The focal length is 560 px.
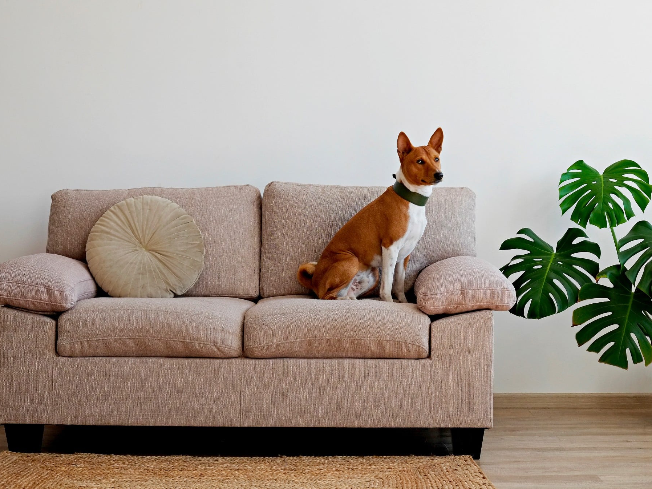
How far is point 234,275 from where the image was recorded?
2.37 m

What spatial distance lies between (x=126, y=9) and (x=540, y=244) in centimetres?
224

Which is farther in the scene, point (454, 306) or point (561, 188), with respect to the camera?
point (561, 188)

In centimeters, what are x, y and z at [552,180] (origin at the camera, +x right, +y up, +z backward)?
(111, 31, -277)

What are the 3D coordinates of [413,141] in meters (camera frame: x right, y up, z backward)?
(0.44, 0.51, -2.79)

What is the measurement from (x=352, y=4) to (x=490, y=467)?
7.06ft

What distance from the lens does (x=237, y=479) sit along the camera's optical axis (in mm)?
1684

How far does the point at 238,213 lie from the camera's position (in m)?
2.43

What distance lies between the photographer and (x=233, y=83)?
109 inches

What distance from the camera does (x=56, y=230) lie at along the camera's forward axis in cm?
241

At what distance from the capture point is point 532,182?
277cm

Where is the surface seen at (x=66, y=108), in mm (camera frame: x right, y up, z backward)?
(-1286, 672, -2769)

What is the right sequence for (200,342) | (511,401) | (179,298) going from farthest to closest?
(511,401) → (179,298) → (200,342)

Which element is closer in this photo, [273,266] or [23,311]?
[23,311]

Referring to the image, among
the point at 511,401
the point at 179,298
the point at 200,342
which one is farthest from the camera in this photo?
the point at 511,401

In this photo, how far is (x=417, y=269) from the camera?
2.35 meters

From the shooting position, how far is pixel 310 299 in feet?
6.69

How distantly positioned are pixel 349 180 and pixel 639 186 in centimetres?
129

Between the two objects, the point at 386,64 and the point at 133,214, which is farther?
the point at 386,64

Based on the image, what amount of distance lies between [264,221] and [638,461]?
1.65 m

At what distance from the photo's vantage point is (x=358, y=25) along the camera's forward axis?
2761mm

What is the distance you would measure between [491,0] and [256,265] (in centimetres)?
173

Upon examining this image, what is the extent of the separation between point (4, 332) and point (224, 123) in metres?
1.41
